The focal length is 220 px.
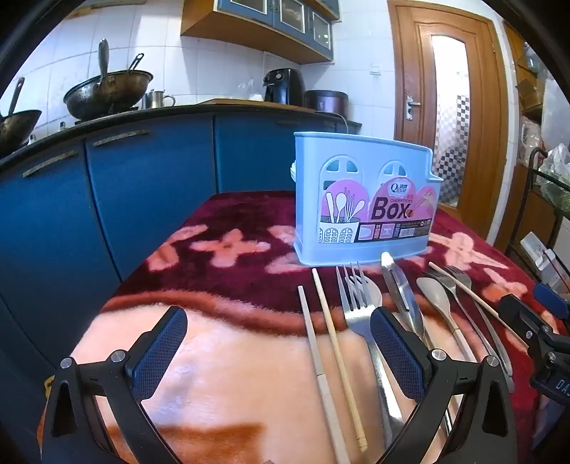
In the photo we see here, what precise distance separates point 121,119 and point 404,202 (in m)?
0.578

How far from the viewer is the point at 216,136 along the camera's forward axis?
1.941 ft

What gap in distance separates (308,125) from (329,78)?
2.839ft

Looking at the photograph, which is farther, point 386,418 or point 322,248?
point 322,248

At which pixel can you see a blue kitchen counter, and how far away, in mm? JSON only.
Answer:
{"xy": [143, 171], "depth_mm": 452}

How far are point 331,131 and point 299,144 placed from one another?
110.3 centimetres

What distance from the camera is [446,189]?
1.188 m

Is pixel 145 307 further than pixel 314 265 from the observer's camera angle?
No

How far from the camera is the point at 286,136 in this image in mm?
843

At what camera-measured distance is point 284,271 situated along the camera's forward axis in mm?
222

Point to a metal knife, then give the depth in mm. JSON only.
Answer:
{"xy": [403, 293], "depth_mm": 173}

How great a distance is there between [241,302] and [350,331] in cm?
9.1

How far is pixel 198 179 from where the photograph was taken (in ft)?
1.955

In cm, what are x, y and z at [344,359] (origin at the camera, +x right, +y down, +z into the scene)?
(4.2, 7.6, 12.8)

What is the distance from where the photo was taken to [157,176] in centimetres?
49.0

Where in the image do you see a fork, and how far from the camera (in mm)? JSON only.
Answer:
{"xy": [356, 307], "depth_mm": 166}

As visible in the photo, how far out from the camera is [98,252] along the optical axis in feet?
1.337

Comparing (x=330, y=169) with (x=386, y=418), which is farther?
(x=330, y=169)

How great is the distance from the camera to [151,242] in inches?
21.02

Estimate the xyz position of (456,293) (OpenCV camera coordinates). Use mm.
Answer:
(182, 51, 169)
